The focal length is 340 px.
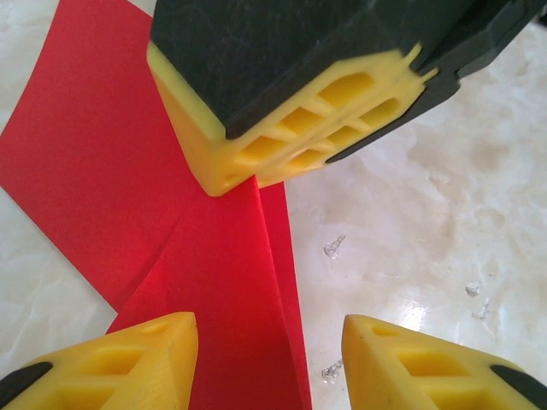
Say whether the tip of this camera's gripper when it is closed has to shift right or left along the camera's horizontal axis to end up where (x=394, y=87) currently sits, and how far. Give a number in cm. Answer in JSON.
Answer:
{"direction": "right", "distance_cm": 2.6}

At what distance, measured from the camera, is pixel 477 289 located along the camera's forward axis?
16.3 cm

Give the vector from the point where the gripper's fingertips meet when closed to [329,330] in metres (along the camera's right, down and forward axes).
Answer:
(0.026, 0.019, 0.050)

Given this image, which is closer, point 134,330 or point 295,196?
point 134,330

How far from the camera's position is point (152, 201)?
150 millimetres

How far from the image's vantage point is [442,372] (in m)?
0.070

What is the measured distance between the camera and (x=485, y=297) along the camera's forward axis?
6.35 inches

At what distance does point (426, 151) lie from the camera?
7.63 inches

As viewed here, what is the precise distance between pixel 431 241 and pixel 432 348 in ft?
0.362

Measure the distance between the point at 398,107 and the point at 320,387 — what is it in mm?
111

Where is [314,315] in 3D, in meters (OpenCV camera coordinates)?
(0.020, 0.047, 0.145)

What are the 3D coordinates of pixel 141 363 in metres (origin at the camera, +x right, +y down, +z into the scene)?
(-0.025, 0.030, 0.065)

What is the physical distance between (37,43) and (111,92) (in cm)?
6.2

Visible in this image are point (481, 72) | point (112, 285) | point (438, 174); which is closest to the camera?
point (112, 285)

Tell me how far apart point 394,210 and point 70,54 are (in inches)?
7.26

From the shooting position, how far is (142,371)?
0.204 feet

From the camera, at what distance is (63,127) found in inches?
6.23

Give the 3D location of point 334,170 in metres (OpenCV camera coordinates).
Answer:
(0.035, -0.020, 0.178)

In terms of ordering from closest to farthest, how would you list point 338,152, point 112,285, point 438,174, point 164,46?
point 164,46, point 338,152, point 112,285, point 438,174

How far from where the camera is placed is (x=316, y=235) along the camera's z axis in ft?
0.529

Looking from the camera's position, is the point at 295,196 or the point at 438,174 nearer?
the point at 295,196

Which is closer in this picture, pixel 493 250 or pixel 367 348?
pixel 367 348

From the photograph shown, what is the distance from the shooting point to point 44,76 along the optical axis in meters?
0.168

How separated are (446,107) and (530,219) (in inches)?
3.22

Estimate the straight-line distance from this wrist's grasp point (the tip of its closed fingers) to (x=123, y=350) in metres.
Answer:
0.039

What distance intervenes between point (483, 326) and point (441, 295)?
2.3 cm

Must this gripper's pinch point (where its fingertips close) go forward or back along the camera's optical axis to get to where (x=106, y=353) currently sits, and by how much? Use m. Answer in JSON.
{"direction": "back", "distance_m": 0.023}
